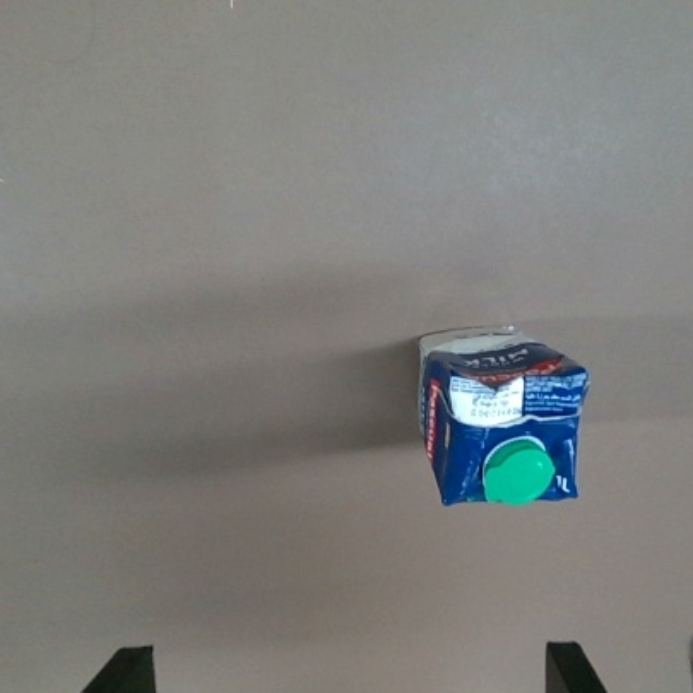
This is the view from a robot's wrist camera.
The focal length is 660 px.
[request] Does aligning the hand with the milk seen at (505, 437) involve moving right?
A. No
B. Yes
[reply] B.
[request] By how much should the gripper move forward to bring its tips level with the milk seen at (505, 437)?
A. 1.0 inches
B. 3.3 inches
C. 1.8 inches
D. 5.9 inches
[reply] D.
